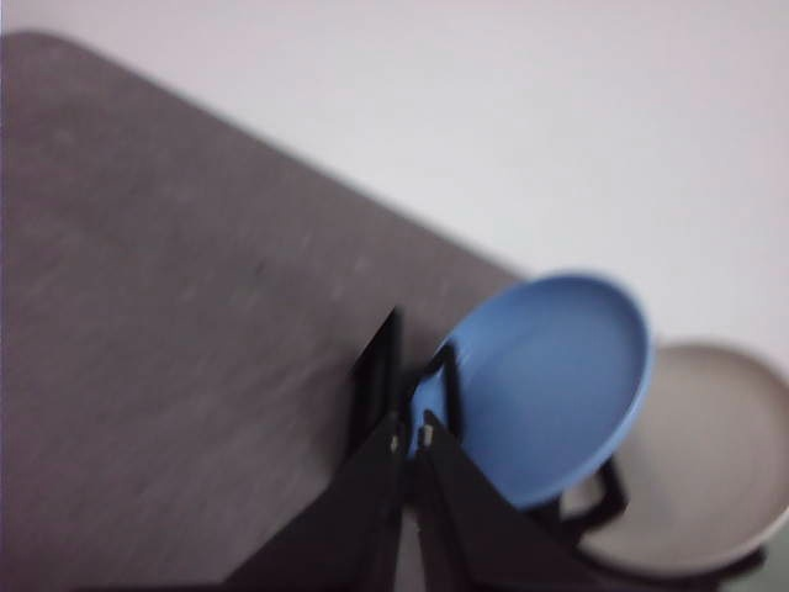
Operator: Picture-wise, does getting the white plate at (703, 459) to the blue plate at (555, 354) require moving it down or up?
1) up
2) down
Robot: 1
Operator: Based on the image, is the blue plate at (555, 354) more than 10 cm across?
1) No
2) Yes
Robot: 2
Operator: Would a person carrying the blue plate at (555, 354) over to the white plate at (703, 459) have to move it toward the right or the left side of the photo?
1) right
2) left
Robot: 1
